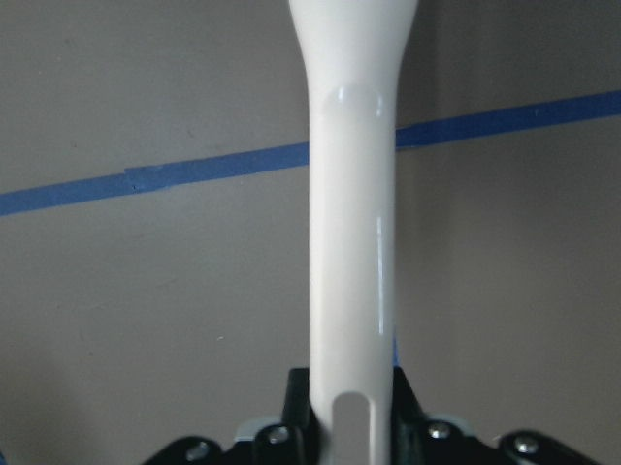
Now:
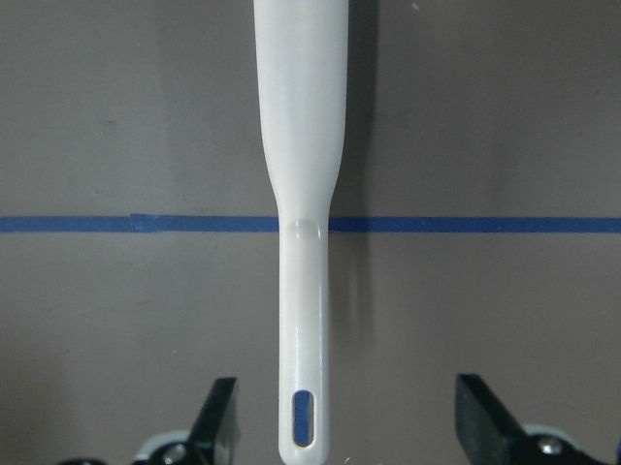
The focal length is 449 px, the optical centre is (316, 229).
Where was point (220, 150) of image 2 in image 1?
[227, 55]
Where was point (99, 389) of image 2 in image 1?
[140, 392]
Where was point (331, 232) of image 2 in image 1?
[401, 149]
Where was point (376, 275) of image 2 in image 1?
[472, 201]
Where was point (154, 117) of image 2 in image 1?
[125, 21]
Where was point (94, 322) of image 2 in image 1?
[114, 314]
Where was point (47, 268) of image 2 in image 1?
[40, 257]
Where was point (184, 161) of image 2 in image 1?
[180, 80]
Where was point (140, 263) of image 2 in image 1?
[152, 232]
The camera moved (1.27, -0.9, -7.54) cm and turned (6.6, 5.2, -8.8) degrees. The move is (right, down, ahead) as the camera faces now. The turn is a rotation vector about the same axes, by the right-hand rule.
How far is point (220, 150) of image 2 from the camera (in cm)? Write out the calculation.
Match in image 1: (227, 55)
Lens distortion: small
Without the rotation = (227, 55) rotated by (-6.6, -5.2, 8.8) degrees = (212, 95)
Parallax in y = 95 - 150 = -55 px
Pixels from centre = 95 - 229 = -134 px
Depth = (focal length × move down - pixels from centre × move ahead) / parallax = (449 × (-0.9) - (-134) × (-7.54)) / (-55) = (-404.1 - 1010.36) / (-55) = -1414.46 / (-55) = 25.7 cm
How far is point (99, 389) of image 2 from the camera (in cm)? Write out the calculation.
Match in image 1: (140, 392)
Lens distortion: small
Without the rotation = (140, 392) rotated by (-6.6, -5.2, 8.8) degrees = (51, 427)
Parallax in x = 51 - 99 = -48 px
Pixels from centre = 51 - 316 = -265 px
Depth = (focal length × move right - pixels from centre × move ahead) / parallax = (449 × 1.27 - (-265) × (-7.54)) / (-48) = (570.23 - 1998.1) / (-48) = -1427.87 / (-48) = 29.7 cm
